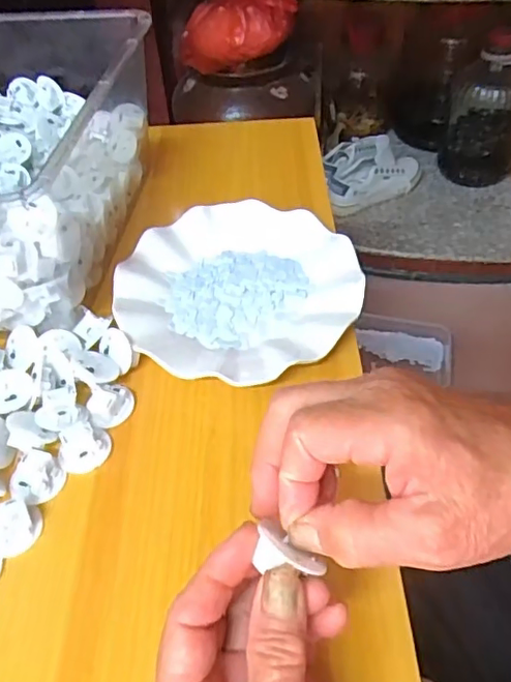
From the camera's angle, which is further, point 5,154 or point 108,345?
point 5,154

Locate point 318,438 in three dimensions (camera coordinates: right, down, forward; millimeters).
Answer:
(25, 38, 238)

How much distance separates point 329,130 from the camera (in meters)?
1.402

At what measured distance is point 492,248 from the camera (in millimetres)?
1154

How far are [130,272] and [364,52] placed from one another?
103.7cm

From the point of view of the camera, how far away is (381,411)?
22.4 cm

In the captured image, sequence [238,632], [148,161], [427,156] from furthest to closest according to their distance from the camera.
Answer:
[427,156] → [148,161] → [238,632]

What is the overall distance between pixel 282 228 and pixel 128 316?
15.1 cm

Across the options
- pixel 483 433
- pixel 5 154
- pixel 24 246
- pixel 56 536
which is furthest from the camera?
pixel 5 154

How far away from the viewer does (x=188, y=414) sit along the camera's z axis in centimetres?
39.7

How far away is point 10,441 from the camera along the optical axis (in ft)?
1.196

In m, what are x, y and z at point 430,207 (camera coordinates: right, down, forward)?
(0.374, -0.286, 1.242)

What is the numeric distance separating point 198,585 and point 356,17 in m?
1.192

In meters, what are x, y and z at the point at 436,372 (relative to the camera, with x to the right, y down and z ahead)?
(0.308, 0.051, 1.021)

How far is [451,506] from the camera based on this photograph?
0.729 feet

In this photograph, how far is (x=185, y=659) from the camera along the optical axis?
0.781 ft

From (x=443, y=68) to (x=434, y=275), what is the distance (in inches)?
18.97

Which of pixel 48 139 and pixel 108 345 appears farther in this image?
pixel 48 139

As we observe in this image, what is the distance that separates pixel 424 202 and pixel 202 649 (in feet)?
3.808

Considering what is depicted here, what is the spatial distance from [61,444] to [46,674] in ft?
0.402

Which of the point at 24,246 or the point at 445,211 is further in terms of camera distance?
the point at 445,211

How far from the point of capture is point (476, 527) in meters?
0.221

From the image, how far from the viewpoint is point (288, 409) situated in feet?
0.857
